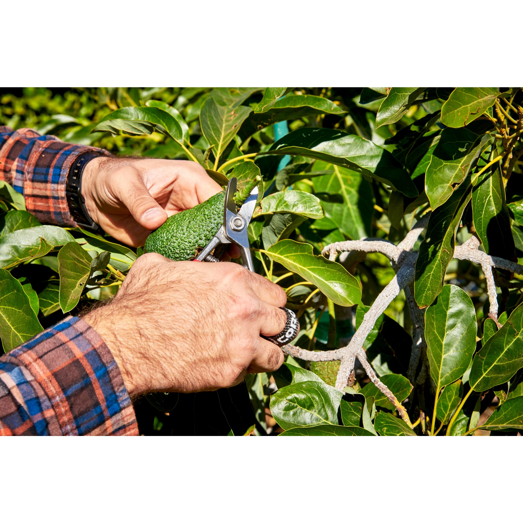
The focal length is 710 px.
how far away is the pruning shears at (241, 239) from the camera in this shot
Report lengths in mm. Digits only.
558
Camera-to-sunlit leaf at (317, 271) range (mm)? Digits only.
582
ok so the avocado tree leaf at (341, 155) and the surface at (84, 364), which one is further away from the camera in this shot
avocado tree leaf at (341, 155)
